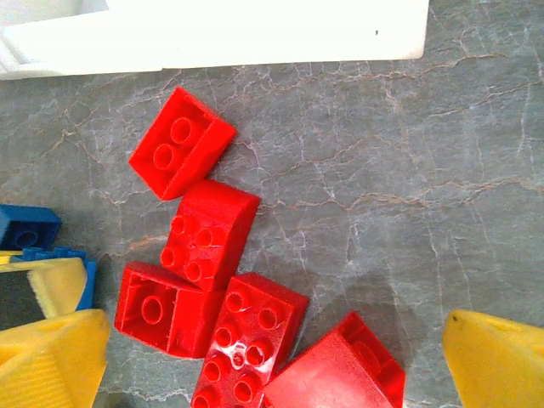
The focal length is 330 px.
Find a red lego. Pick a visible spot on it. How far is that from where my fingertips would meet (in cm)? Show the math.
Where the fingertips would meet: at (276, 326), depth ≈ 9.3 cm
Red lego: at (188, 138), depth ≈ 15.8 cm
Forward = object depth − fingertip depth = 15.8 − 9.3 = 6.5 cm
Right of the fingertips ≈ -4.2 cm
Down from the fingertips ≈ -6.5 cm
Straight-line distance = √(forward² + right² + down²) = √(6.5² + (-4.2)² + (-6.5)²) = 10.1 cm
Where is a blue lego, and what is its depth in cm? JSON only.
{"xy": [27, 227], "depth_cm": 21.0}
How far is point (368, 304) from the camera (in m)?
0.139
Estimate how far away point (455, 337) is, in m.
0.089
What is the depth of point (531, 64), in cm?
12.3
